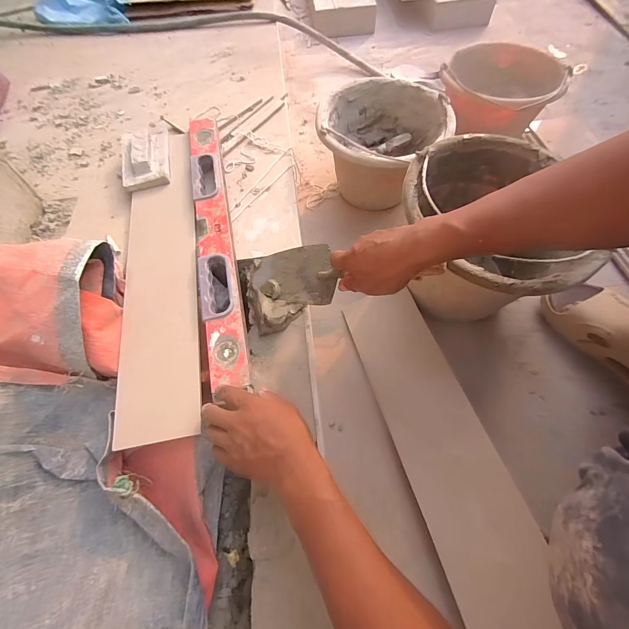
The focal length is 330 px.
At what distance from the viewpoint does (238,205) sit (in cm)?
59.5

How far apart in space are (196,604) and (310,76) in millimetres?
1181

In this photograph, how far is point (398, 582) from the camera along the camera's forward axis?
0.26 m

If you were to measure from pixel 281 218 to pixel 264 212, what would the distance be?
1.33 inches

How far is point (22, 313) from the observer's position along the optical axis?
1.348 feet

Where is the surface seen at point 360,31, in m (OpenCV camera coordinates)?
(0.147, -0.905, 1.042)

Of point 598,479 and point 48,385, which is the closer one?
point 598,479

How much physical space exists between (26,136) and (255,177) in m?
0.55

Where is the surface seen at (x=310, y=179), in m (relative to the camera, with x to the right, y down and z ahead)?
(-0.008, -0.313, 0.753)

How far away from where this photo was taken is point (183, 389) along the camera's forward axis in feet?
1.46

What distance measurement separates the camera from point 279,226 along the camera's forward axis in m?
0.57

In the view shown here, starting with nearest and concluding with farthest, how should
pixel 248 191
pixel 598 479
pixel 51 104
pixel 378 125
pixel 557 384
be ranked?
pixel 598 479, pixel 557 384, pixel 248 191, pixel 378 125, pixel 51 104

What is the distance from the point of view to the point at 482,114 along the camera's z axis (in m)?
0.66

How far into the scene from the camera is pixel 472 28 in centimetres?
107.1

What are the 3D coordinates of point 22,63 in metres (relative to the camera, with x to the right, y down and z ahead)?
(-0.766, -0.658, 0.854)

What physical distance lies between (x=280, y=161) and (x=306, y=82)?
481 millimetres

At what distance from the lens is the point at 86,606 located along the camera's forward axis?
1.219ft

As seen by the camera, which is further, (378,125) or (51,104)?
(51,104)

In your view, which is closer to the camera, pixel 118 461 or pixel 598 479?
pixel 598 479

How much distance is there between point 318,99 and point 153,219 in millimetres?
623

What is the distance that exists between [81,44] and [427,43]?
101.1 centimetres

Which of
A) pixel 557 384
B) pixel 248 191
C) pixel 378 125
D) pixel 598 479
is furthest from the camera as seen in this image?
pixel 378 125

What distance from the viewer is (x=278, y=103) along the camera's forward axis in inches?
28.56
